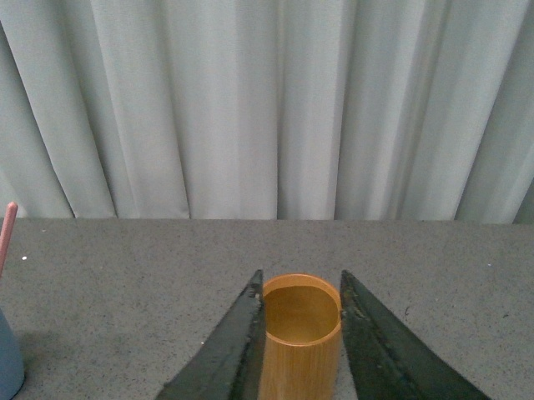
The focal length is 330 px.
<question>5 centimeters forward along the gripper axis — would that still leave it short of the blue cup at (15, 381)? Write 1 for yes and 0 for no.</question>
<answer>1</answer>
<question>gripper to the blue cup at (15, 381): go left or go right?</question>
<answer>I'd say left.</answer>
<question>you need to point at the blue cup at (15, 381) - up or down in your camera picture?</question>
<answer>Camera frame says down.</answer>
